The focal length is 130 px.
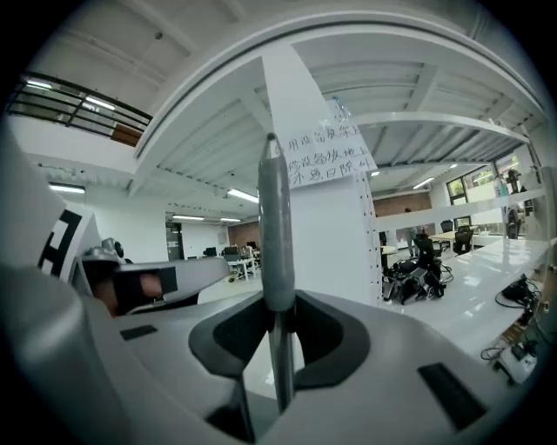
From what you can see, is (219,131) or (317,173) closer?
(317,173)

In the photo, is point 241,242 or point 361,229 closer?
point 361,229

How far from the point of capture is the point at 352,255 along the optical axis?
323mm

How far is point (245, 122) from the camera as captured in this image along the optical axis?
133.1cm

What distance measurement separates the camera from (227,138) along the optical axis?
1.54m

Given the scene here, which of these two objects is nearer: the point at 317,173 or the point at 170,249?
the point at 317,173

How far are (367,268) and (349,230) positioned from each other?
0.11 m

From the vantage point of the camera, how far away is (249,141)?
1681 mm

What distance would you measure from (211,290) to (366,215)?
4.29m

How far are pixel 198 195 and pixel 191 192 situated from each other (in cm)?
31.4

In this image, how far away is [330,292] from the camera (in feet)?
1.11

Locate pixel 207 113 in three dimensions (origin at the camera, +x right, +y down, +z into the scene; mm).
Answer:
(-809, -1206, 1062)

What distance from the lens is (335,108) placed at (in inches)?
16.78

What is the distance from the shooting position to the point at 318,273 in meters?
0.35

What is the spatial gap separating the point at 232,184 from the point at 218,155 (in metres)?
1.13

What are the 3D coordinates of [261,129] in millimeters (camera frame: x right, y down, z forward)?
(-274, -1251, 1513)

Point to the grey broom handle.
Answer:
(276, 226)

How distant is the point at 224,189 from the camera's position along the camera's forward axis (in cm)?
310.6
